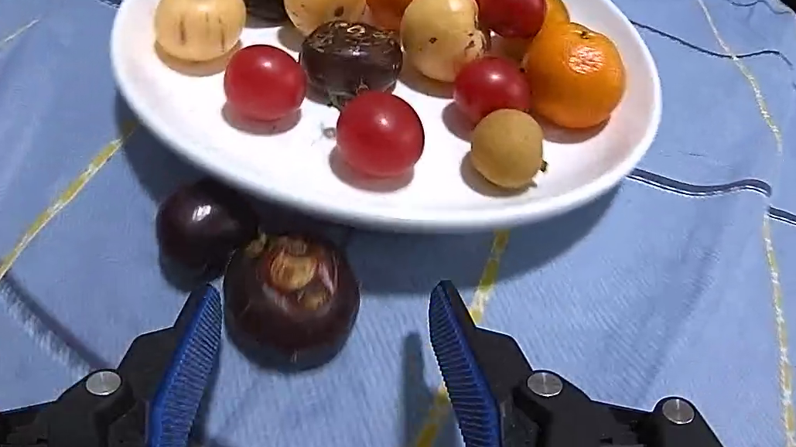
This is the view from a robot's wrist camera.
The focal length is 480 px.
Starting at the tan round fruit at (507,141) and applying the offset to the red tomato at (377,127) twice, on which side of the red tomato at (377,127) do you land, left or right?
left
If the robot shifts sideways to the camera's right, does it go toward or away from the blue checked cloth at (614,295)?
toward
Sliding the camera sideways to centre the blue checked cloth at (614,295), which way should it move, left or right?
right
